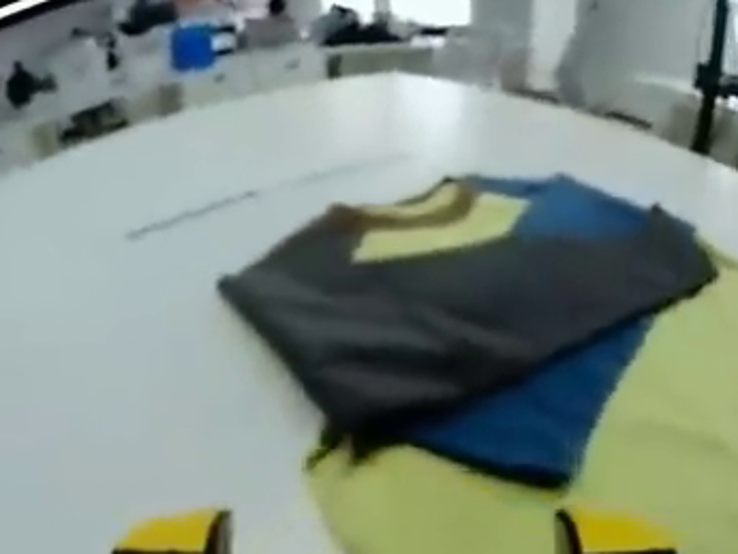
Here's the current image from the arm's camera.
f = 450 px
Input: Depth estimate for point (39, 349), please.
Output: 234mm
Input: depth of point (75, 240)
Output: 366mm
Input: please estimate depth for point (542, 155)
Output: 489mm
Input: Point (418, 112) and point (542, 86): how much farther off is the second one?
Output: 2834mm
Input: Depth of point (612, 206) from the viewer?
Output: 342mm
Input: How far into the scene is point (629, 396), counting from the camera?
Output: 179mm
